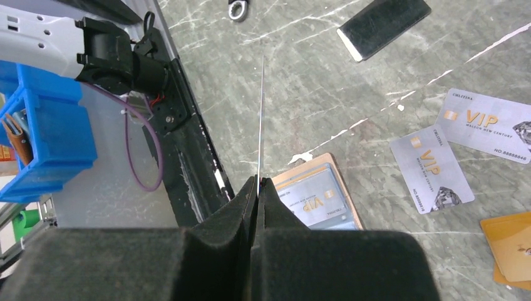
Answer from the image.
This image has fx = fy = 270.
Q: If rows were numbered upward starting from the bottom edge, which of the black card near (382, 21) or the thin card near (434, 177) would be in a lower-numbered row?
[a] the black card
[b] the thin card
A: b
Q: Would cropping away the right half of this picture keep the thin card near (434, 177) in view?
[a] yes
[b] no
A: b
Q: To slide the thin card near (434, 177) toward the centre of the photo, which side of it should you push on, left or right?
[a] left
[b] right
A: b
